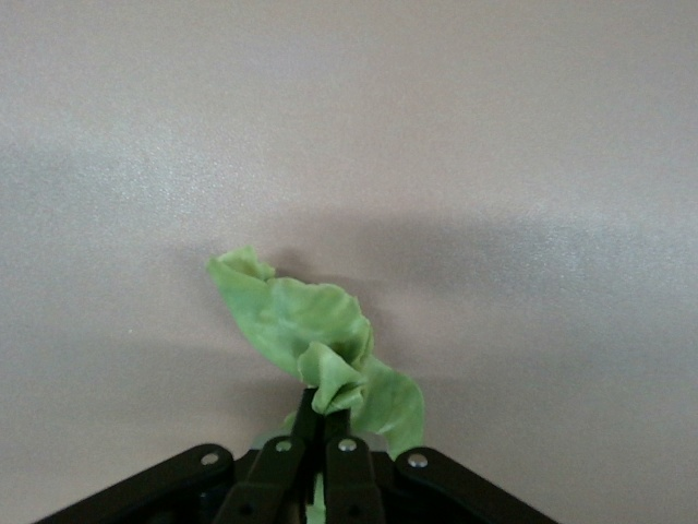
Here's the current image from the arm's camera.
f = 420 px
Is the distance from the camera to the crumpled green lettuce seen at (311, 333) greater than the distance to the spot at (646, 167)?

Nope

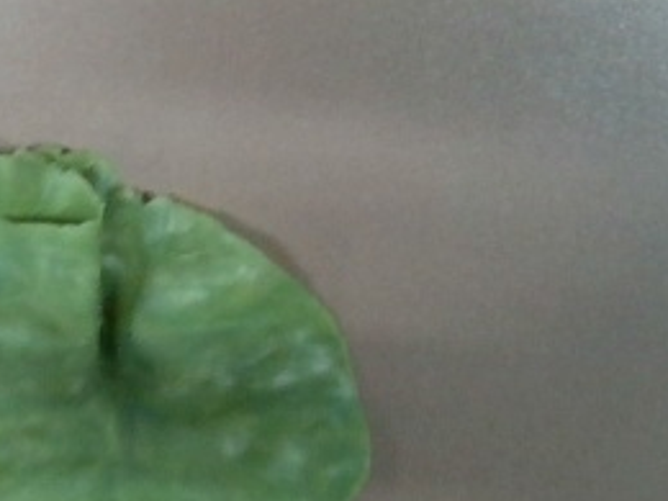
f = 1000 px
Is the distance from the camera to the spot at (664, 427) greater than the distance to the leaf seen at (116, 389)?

Yep

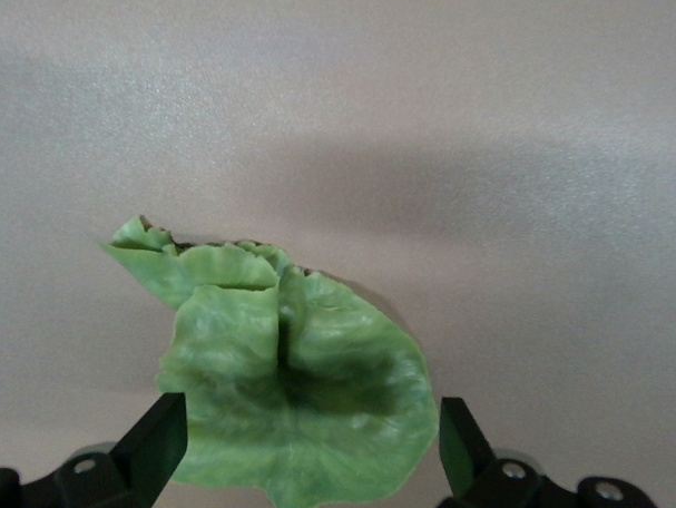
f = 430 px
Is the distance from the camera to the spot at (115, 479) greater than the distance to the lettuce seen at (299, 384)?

Nope

